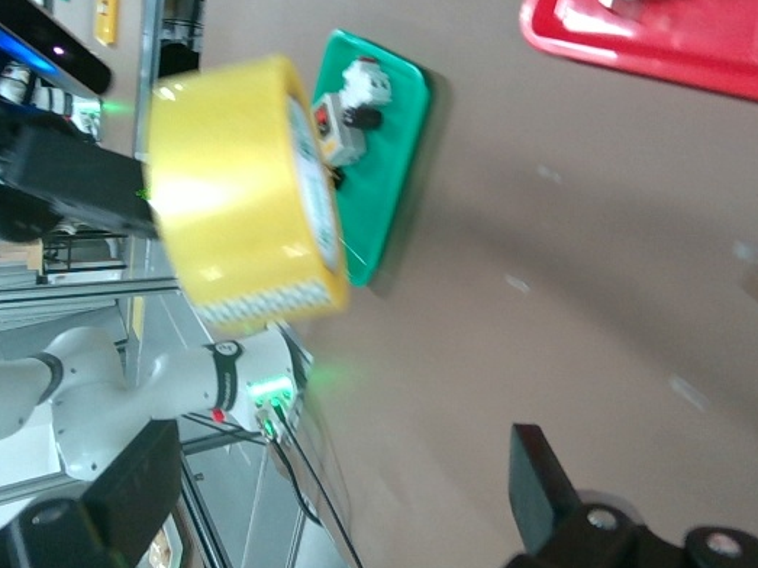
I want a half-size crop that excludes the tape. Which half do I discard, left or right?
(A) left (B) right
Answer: (A)
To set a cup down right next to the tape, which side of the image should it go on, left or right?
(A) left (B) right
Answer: (A)
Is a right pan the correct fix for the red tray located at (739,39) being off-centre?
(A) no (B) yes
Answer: (B)
